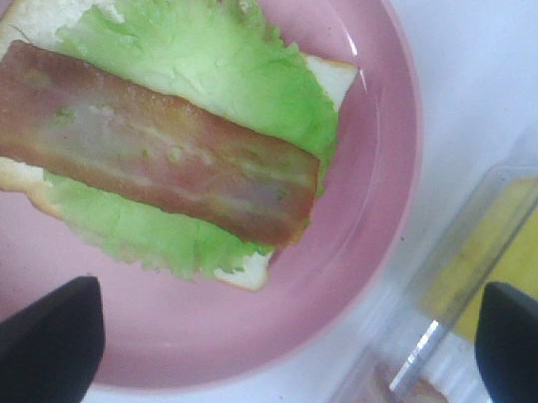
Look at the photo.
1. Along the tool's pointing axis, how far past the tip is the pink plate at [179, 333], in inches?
The approach-axis offset between the TCP and the pink plate at [179, 333] is 3.6 inches.
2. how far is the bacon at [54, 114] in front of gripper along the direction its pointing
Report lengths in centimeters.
To be level with the bacon at [54, 114], the gripper must still advance 7.7 centimeters.
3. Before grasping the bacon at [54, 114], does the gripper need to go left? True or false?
True
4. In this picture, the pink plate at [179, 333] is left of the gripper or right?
With respect to the fingers, the pink plate at [179, 333] is located on the left.
